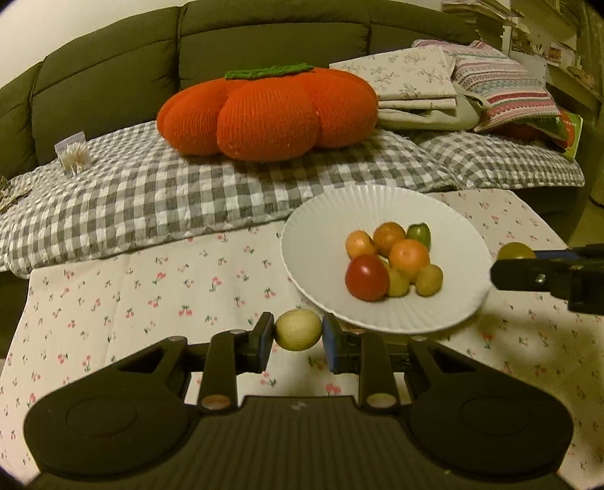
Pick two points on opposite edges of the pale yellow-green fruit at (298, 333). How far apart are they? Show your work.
Actual size ≈ 2.3 cm
Endpoints: (298, 308), (298, 351)
Size in the image = 351 - 308 = 43 px
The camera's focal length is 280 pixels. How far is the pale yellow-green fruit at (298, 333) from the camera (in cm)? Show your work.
Distance from the camera = focal length * actual size / size in the image = 280 * 2.3 / 43 = 15.0 cm
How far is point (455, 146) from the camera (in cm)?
45.9
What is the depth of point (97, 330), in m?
0.23
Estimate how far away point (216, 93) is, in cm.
32.0
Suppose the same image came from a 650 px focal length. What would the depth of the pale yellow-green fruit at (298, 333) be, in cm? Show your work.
Distance from the camera = focal length * actual size / size in the image = 650 * 2.3 / 43 = 34.8 cm
